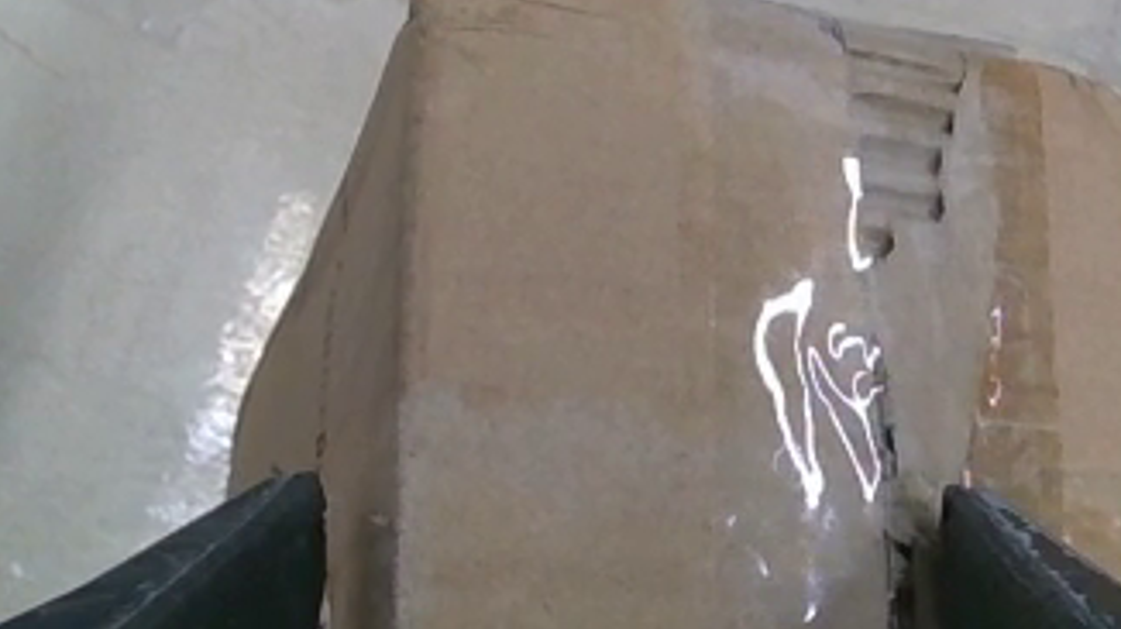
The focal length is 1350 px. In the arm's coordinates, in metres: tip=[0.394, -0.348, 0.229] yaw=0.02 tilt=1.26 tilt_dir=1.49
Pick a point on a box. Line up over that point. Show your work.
Box: at (644, 448)
Going straight down, the gripper lands at: (625, 510)
Offset right in the picture ≈ 0.000 m
Offset up in the picture ≈ 0.005 m
Picture right, in the arm's axes = (cos(yaw), sin(yaw)) = (cos(0.02), sin(0.02)) = (1.000, 0.020)
Picture up, in the arm's axes = (-sin(yaw), cos(yaw)) = (-0.020, 1.000)
Move = offset right × picture right + offset up × picture up = 0.000 × (1.000, 0.020) + 0.005 × (-0.020, 1.000) = (0.000, 0.005) m
New position = tip + move = (0.394, -0.348) + (0.000, 0.005) = (0.394, -0.343) m
Distance to move = √(0.000² + 0.005²) = 0.005 m
Lined up to begin with (within 0.02 m)? 0.005 < 0.02, so yes
